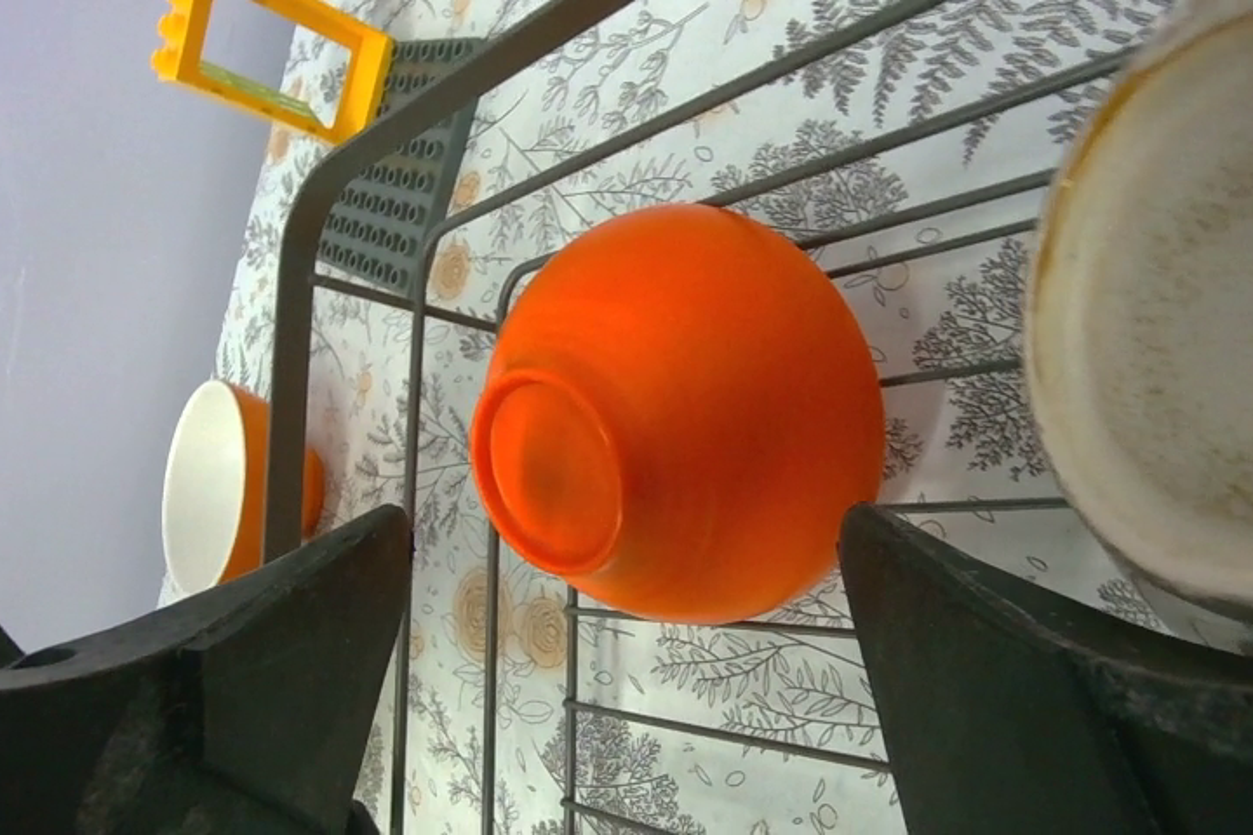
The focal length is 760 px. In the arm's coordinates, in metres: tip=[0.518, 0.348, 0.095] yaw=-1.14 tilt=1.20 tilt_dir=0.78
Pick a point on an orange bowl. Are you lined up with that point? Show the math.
Orange bowl: pixel (686, 420)
Going straight down, the gripper lands at: (632, 519)
Offset right in the image ≈ 0.012 m
Offset up in the image ≈ 0.020 m
Image right, in the arm's axes = (cos(yaw), sin(yaw)) = (cos(-1.14), sin(-1.14)) = (0.418, -0.909)
Image up, in the arm's axes = (-sin(yaw), cos(yaw)) = (0.909, 0.418)
Move = offset right × image right + offset up × image up = 0.012 × (0.418, -0.909) + 0.020 × (0.909, 0.418) = (0.023, -0.003) m
Goal = tip + move = (0.518, 0.348) + (0.023, -0.003) = (0.541, 0.345) m
Length of the move = √(0.023² + (-0.003)²) = 0.023 m
Lined up (within 0.02 m)? 0.023 ≥ 0.02, so no
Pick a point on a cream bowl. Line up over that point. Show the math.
Cream bowl: pixel (1208, 313)
Going straight down, the gripper lands at: (632, 519)
Offset right in the image ≈ 0.098 m
Offset up in the image ≈ 0.013 m
Image right, in the arm's axes = (cos(yaw), sin(yaw)) = (cos(-1.14), sin(-1.14)) = (0.418, -0.909)
Image up, in the arm's axes = (-sin(yaw), cos(yaw)) = (0.909, 0.418)
Move = offset right × image right + offset up × image up = 0.098 × (0.418, -0.909) + 0.013 × (0.909, 0.418) = (0.053, -0.084) m
Goal = tip + move = (0.518, 0.348) + (0.053, -0.084) = (0.571, 0.264) m
Length of the move = √(0.053² + (-0.084)²) = 0.099 m
Lined up before the move (within 0.02 m)? 0.099 ≥ 0.02, so no
